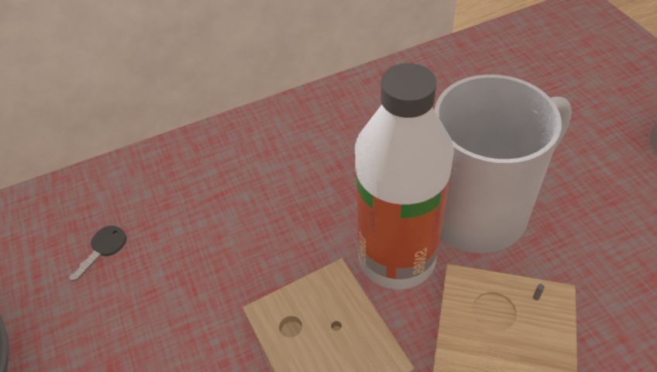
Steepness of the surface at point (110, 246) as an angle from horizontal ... 0°
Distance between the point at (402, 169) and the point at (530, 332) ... 6.2 inches
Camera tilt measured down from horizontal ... 51°
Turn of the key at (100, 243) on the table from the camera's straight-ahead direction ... 35°
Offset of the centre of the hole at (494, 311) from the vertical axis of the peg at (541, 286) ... 1.3 inches
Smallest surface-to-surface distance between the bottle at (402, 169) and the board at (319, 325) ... 0.5 inches
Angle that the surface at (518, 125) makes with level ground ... 90°
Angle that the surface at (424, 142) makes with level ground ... 64°
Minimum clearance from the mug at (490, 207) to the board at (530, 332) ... 0.8 inches
